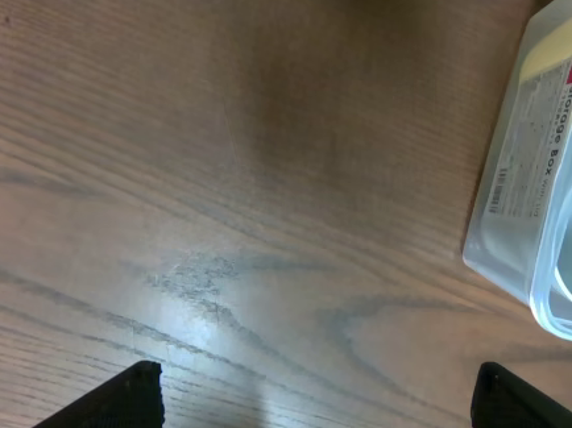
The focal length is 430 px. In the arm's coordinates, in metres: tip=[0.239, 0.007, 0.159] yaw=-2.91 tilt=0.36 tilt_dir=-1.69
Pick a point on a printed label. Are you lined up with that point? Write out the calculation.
Printed label: at (533, 149)
Where the gripper would land: (274, 256)
Offset right in the image ≈ 0.122 m
Offset up in the image ≈ 0.062 m
Image right, in the arm's axes = (cos(yaw), sin(yaw)) = (cos(-2.91), sin(-2.91)) = (-0.973, -0.230)
Image up, in the arm's axes = (-sin(yaw), cos(yaw)) = (0.230, -0.973)
Move = offset right × image right + offset up × image up = 0.122 × (-0.973, -0.230) + 0.062 × (0.230, -0.973) = (-0.104, -0.088) m
New position = tip + move = (0.239, 0.007) + (-0.104, -0.088) = (0.135, -0.081) m
Length of the move = √((-0.104)² + (-0.088)²) = 0.136 m
Lined up (within 0.02 m)? 0.136 ≥ 0.02, so no
